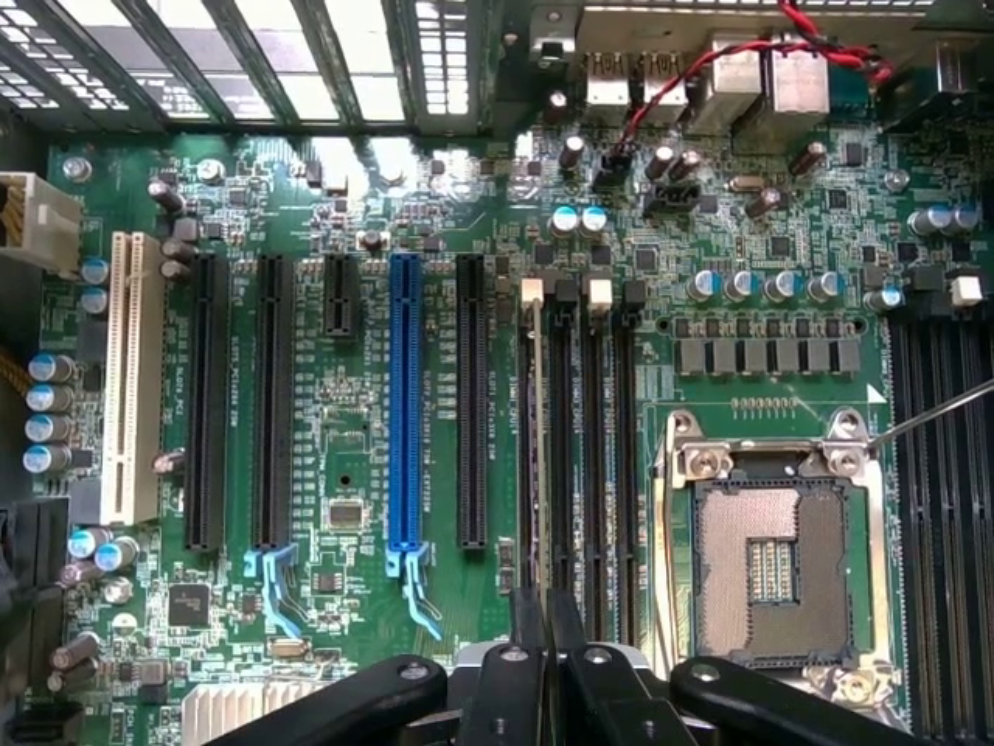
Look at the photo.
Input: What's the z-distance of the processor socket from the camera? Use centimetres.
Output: Close to 19.4 centimeters.
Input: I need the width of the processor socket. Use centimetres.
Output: roughly 4.9 centimeters
